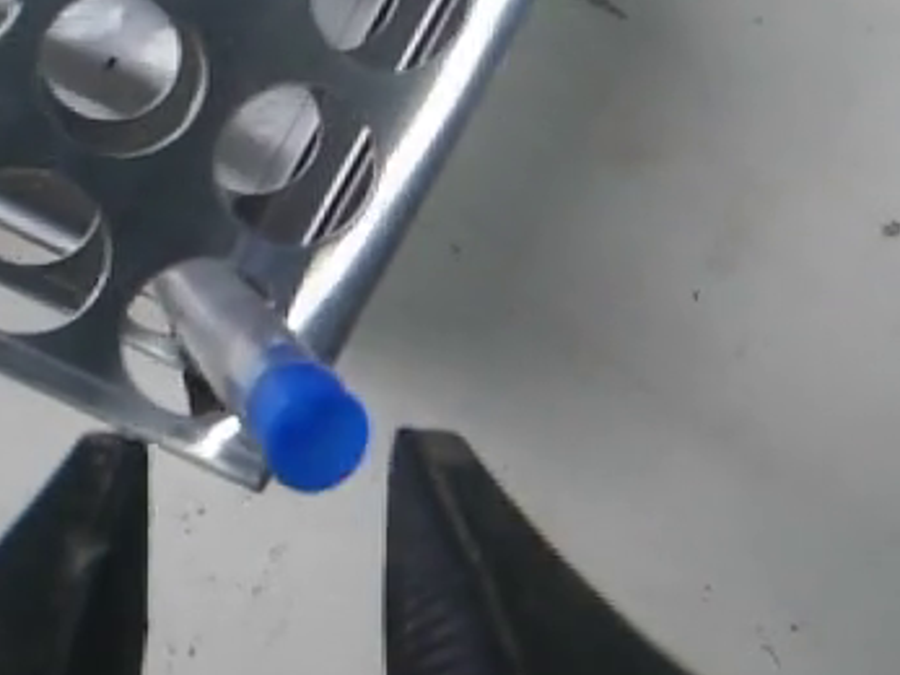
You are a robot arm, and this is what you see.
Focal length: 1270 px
1. Camera distance of the blue cap (inches)? Number only.
5.3
2. Let me know whether the blue cap exceeds 1 in in width. Return a boolean.
false
